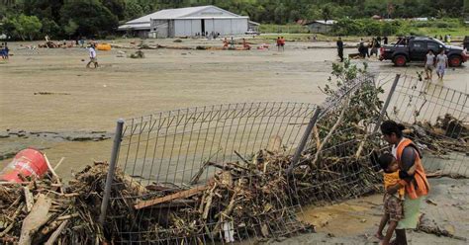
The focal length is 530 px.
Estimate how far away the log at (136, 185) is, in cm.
603.1
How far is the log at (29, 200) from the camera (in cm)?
560.2
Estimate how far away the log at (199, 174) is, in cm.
714.1
